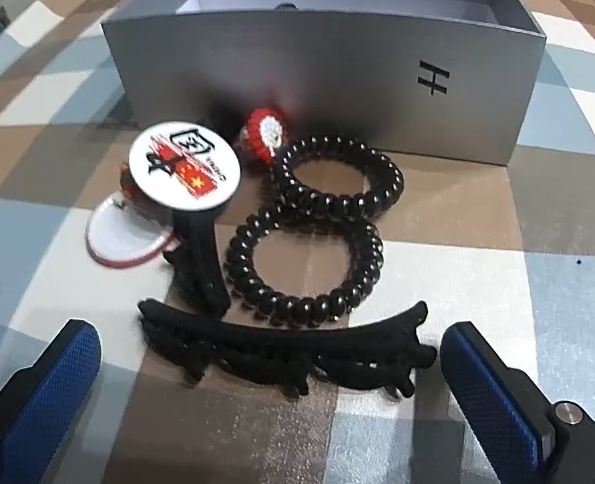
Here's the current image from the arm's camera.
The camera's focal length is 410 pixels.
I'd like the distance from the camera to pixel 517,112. 5.6 in.
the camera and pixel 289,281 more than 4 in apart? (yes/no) Yes.
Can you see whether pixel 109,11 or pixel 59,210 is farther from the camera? Pixel 109,11.
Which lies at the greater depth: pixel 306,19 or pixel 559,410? Pixel 306,19.
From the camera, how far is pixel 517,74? 5.1 in.
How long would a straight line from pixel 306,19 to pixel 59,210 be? 5.4 in.
